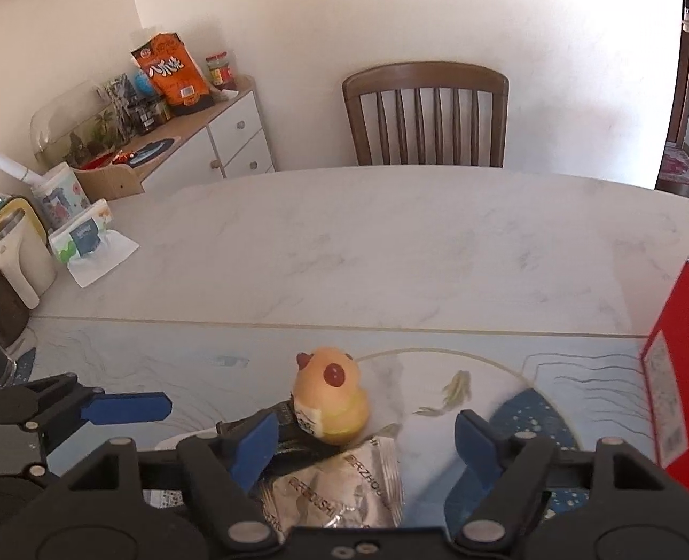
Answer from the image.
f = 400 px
(1) depth from camera for the tissue pack near (80,238)
In millimeters, please. Return JSON.
Solution: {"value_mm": 514}
(2) Find a white table. Give the pixel, then the depth in millimeters. Return JSON.
Solution: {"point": [377, 238], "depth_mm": 441}
(3) How much farther than the spot at pixel (279,287) is the spot at pixel (74,241) from the camera? In millimeters, please. Return JSON.
Solution: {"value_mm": 98}
(4) How far does the wooden chair lie from the point of view of this shot? In millimeters, please. Return JSON.
Solution: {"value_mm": 980}
(5) Estimate the distance that separates the spot at pixel (265,96) and the spot at pixel (138,127). In millimeters, please. Return JSON.
Solution: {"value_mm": 405}
